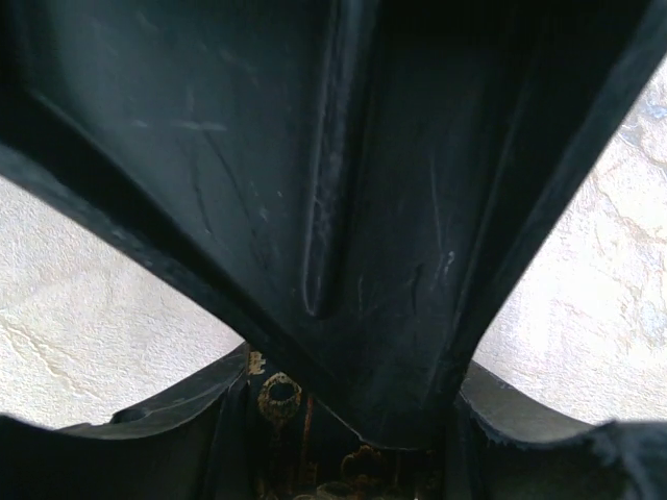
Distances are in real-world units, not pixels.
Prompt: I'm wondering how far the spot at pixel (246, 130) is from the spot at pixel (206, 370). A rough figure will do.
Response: 64mm

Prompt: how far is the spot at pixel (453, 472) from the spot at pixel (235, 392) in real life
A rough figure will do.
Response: 44mm

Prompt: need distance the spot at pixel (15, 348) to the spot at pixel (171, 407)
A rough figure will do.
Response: 118mm

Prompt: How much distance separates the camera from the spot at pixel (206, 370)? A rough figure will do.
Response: 101mm

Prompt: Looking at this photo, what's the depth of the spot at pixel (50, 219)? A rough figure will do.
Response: 169mm

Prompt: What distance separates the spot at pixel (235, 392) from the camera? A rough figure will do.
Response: 89mm

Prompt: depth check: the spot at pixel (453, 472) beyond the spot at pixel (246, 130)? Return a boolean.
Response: true

